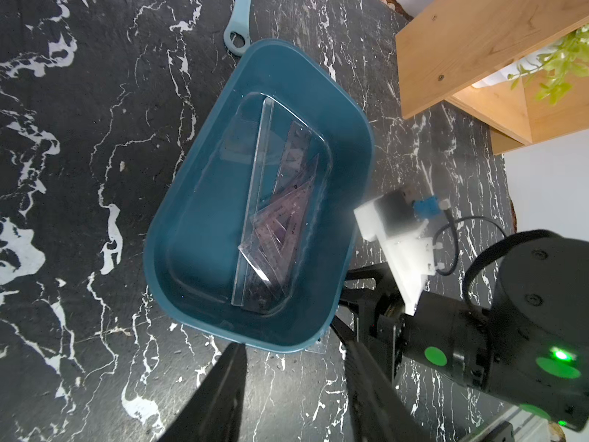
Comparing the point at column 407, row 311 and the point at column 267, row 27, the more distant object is the point at column 267, row 27.
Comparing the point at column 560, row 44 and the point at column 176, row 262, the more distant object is the point at column 560, row 44.
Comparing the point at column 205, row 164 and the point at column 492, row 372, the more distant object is the point at column 205, row 164.
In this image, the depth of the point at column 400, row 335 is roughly 21.2 centimetres.
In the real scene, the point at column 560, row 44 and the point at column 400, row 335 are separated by 36.5 centimetres, point to point.
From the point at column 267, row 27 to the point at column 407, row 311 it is 33.6 centimetres.
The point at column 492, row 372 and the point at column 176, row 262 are 26.3 centimetres apart.
